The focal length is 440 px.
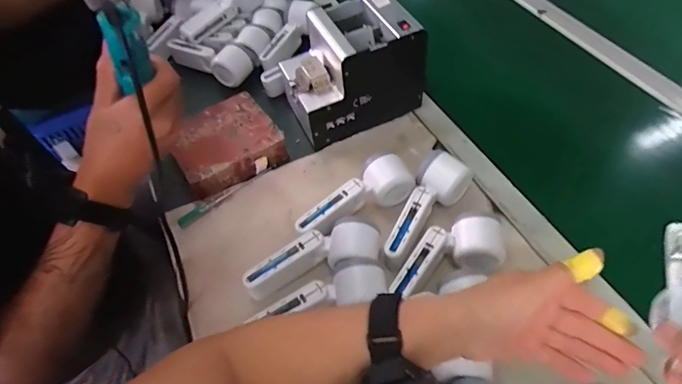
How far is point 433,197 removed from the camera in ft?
1.782

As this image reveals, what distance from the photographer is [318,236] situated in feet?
1.672

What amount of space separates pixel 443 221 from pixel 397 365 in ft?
0.932

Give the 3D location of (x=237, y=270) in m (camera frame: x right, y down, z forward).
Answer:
(-0.130, 0.098, 0.546)

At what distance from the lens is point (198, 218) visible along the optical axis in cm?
56.9

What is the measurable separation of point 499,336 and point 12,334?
400 millimetres

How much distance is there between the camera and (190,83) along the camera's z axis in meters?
0.789

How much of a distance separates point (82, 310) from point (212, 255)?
15.3 cm

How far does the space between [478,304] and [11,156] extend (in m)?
0.491

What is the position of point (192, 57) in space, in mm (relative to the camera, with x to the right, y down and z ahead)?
(-248, -225, 730)

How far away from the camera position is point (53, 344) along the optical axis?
41.7cm

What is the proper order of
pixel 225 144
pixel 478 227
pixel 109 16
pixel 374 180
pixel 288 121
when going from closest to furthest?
pixel 109 16
pixel 478 227
pixel 374 180
pixel 225 144
pixel 288 121

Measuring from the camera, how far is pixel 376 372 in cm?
30.7

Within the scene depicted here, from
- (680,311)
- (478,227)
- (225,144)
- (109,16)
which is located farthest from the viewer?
(225,144)

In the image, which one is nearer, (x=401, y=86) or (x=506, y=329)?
(x=506, y=329)

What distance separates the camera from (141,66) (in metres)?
0.381

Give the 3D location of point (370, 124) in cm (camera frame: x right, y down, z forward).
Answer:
(4.4, -10.0, 64.8)

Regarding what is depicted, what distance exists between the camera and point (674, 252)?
31.3 centimetres

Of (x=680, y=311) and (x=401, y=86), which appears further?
(x=401, y=86)

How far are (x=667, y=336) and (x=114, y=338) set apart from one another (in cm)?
59.2

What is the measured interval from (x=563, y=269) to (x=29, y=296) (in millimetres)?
444

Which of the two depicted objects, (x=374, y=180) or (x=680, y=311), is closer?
(x=680, y=311)

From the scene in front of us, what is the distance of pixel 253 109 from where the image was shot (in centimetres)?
63.9
